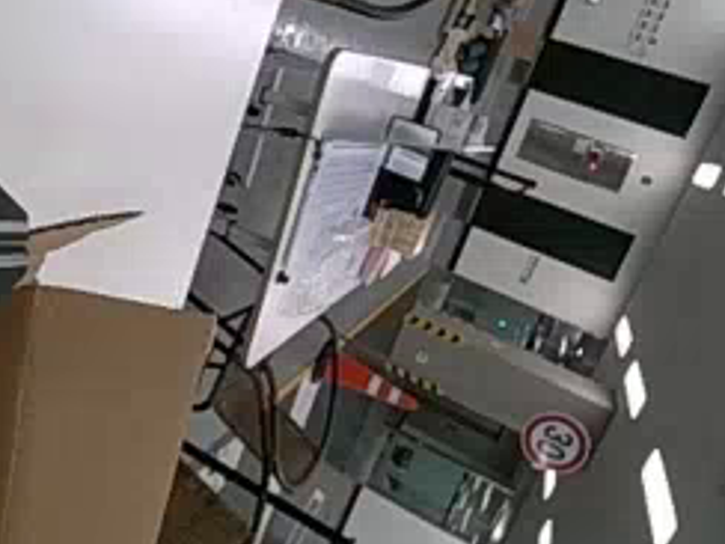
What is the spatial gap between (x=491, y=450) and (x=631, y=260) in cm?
391.1

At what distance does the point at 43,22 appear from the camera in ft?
1.028

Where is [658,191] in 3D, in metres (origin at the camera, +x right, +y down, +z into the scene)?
(4.156, -1.158, 9.609)

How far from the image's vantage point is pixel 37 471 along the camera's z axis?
0.252m

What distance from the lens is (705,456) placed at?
4.760 meters

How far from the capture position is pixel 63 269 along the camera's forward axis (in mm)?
412

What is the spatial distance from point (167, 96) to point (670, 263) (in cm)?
902.1

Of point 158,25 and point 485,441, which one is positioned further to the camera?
point 485,441

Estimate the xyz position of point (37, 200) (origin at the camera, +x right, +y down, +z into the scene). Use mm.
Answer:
(-195, -43, 364)

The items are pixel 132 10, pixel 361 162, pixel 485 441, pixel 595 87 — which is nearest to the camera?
pixel 132 10

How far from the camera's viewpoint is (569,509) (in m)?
7.707

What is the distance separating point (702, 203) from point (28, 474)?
9104 millimetres

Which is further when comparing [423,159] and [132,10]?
[423,159]

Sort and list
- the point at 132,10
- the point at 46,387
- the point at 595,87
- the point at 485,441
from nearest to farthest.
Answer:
1. the point at 46,387
2. the point at 132,10
3. the point at 595,87
4. the point at 485,441

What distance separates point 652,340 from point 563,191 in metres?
3.079

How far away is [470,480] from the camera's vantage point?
34.965 ft

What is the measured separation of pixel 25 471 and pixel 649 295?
9407mm

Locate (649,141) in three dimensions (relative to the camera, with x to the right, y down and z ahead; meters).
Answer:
(4.013, -1.868, 9.518)

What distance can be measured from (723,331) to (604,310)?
465.0 cm

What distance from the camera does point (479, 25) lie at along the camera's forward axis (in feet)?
16.352

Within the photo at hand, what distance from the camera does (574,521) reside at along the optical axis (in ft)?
23.723

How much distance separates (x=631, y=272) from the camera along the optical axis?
9954 mm

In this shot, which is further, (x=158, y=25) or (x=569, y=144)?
(x=569, y=144)
